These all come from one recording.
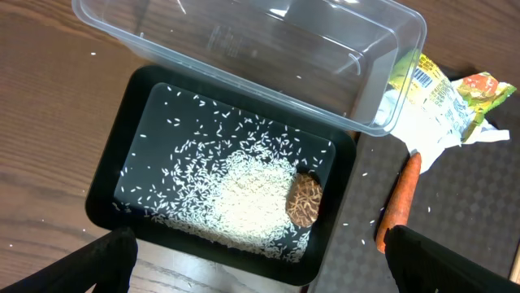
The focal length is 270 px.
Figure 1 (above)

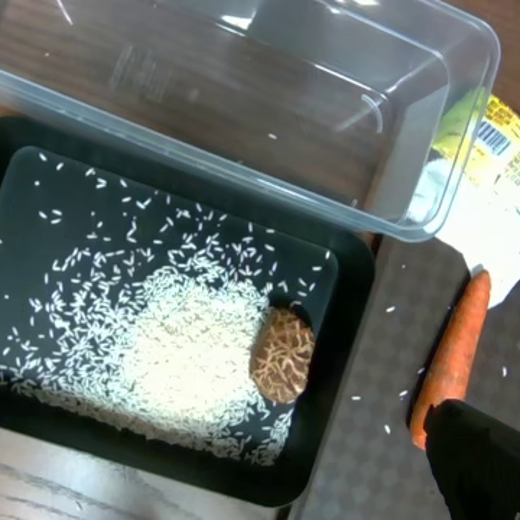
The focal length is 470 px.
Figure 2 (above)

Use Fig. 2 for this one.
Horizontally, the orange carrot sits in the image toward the right.
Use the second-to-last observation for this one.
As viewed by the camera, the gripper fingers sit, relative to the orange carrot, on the left.
